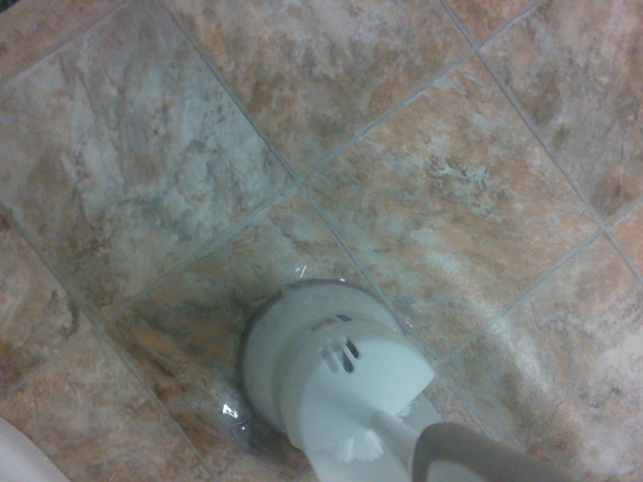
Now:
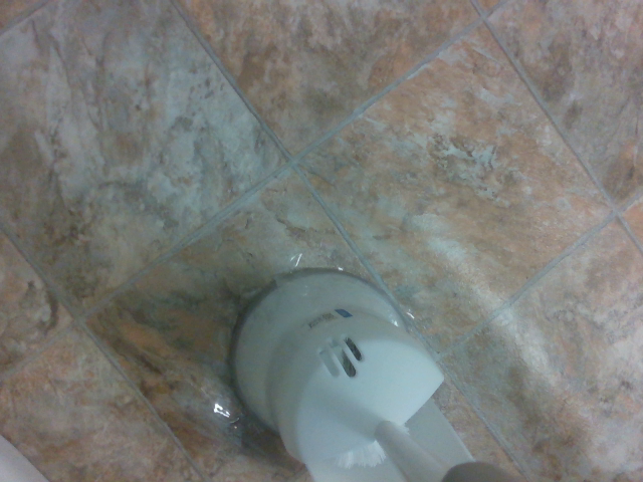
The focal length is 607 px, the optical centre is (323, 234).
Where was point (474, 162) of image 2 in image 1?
[468, 181]
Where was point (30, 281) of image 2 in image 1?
[53, 290]
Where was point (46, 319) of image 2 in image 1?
[68, 326]
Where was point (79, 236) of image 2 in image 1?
[100, 249]
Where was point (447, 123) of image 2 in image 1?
[442, 144]
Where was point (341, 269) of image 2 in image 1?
[343, 280]
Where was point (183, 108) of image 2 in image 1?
[197, 132]
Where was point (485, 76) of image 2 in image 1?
[478, 102]
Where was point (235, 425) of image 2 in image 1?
[243, 426]
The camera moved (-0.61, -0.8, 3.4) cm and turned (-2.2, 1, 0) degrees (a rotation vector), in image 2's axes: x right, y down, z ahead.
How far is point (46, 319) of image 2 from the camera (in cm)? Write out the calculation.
Same point in image 1: (68, 326)
Lens distortion: small
With the camera's turn undone = (68, 326) rotated by (2.2, -1, 0) degrees = (57, 303)
Shift in y = 303 - 319 = -16 px
Pixels from centre = 303 - 234 = 69 px
Depth = (focal length × move down - pixels from centre × move ahead) / shift = (607 × (-0.8) - 69 × 3.4) / (-16) = (-485.6 - 234.6) / (-16) = -720.2 / (-16) = 45.0 cm
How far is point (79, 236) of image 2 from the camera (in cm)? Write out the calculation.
Same point in image 1: (100, 249)
Lens distortion: small
With the camera's turn undone = (100, 249) rotated by (2.2, -1, 0) degrees = (88, 226)
Shift in y = 226 - 236 = -10 px
Pixels from centre = 226 - 234 = -8 px
Depth = (focal length × move down - pixels from centre × move ahead) / shift = (607 × (-0.8) - (-8) × 3.4) / (-10) = (-485.6 - (-27.2)) / (-10) = -458.4 / (-10) = 45.8 cm
